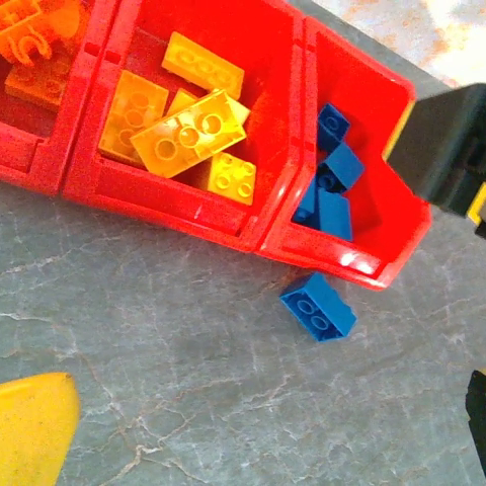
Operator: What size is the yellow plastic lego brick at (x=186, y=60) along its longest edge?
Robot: 6 centimetres
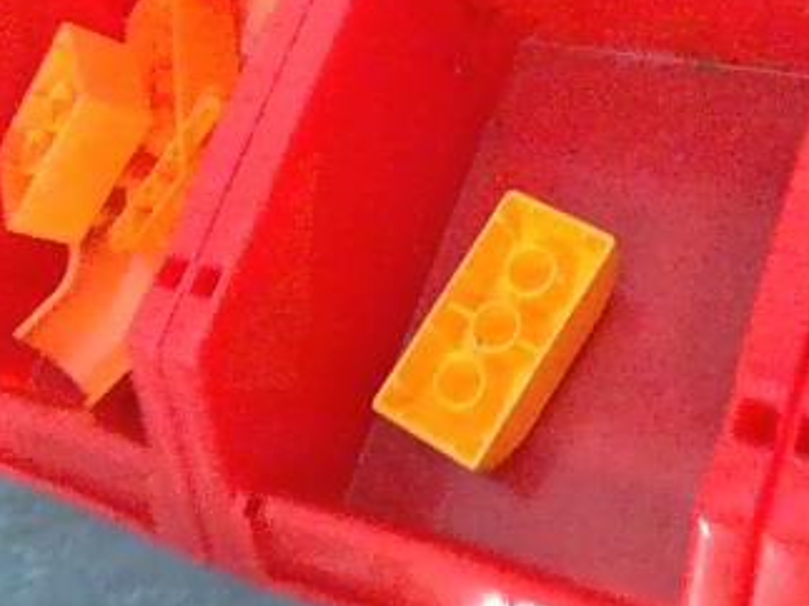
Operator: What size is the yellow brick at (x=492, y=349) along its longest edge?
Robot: 6 centimetres
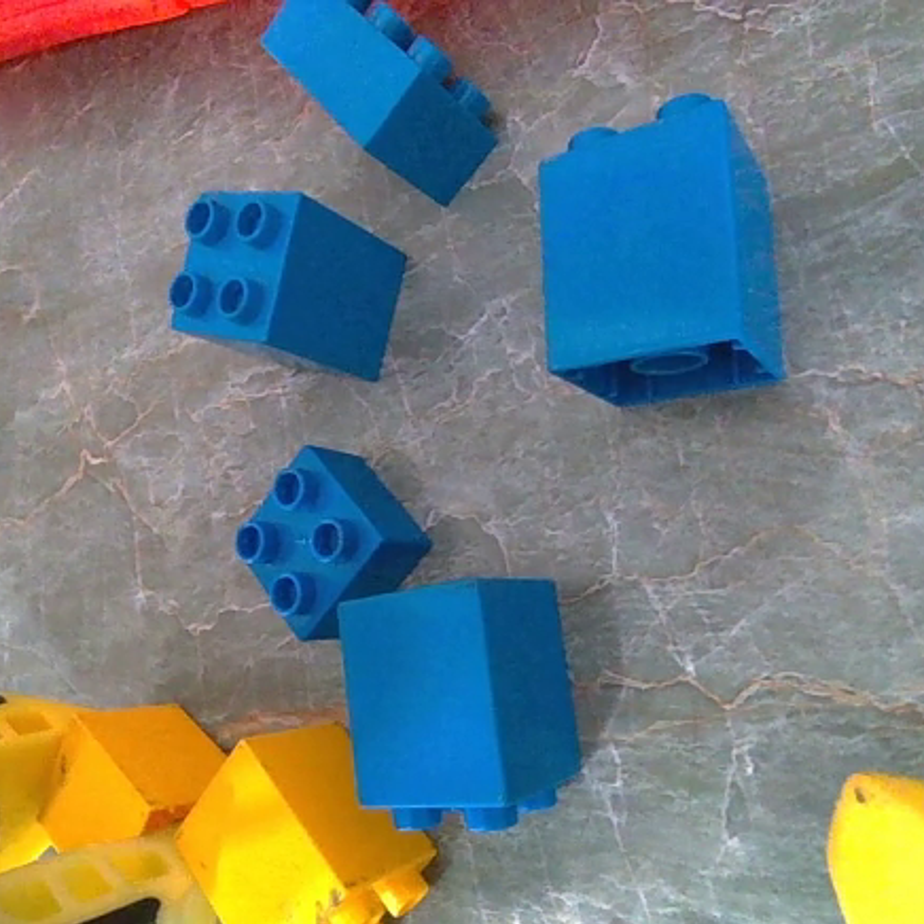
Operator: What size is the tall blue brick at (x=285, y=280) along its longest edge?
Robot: 5 centimetres
